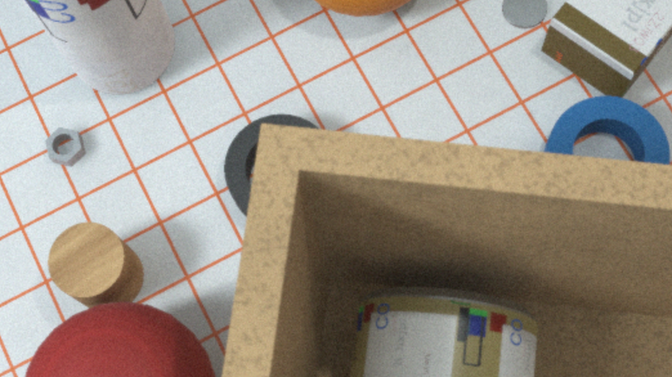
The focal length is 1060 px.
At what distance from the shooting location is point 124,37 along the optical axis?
0.468 meters

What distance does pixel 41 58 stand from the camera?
20.92 inches

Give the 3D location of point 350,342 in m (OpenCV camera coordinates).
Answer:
(0.007, 0.070, 0.480)

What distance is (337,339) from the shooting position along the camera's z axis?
18.94 inches

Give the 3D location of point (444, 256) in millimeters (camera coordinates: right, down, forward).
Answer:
(43, 27, 417)

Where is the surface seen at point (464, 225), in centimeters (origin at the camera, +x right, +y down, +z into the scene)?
(4.4, 1.3, 36.9)

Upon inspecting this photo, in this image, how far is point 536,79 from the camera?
1.689 feet

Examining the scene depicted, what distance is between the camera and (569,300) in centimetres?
46.8

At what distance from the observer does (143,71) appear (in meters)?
0.504

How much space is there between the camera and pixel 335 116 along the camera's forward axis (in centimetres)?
51.5

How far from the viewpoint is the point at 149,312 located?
1.436 feet

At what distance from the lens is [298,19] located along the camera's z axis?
530 mm
